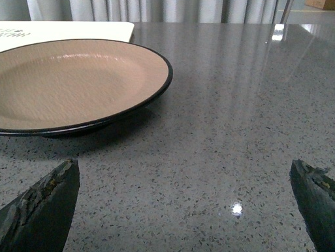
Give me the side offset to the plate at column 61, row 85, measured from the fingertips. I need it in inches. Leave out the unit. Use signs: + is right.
-4.9
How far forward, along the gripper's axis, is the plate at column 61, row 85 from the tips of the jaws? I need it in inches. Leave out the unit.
8.0
